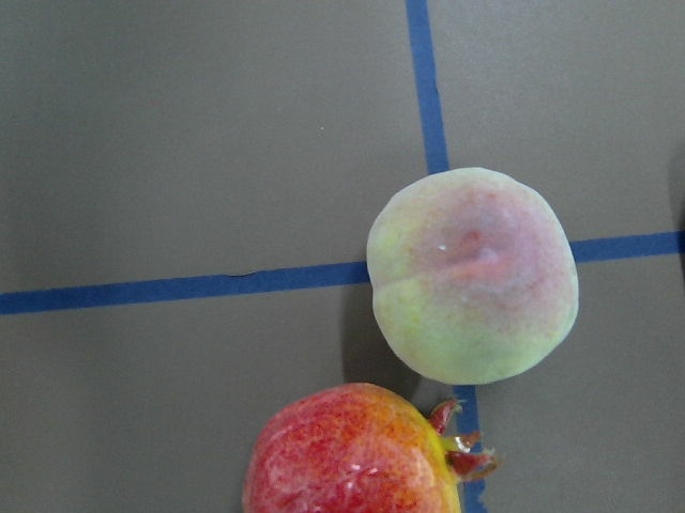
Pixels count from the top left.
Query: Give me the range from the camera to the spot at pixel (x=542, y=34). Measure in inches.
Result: 9.0
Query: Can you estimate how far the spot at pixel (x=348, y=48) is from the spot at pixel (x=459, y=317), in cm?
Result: 14.4
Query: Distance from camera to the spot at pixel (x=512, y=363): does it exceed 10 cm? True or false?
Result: true
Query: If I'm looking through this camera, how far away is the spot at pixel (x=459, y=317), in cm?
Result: 15.6
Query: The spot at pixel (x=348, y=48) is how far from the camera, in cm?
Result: 23.2
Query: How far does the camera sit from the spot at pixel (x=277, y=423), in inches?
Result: 7.1
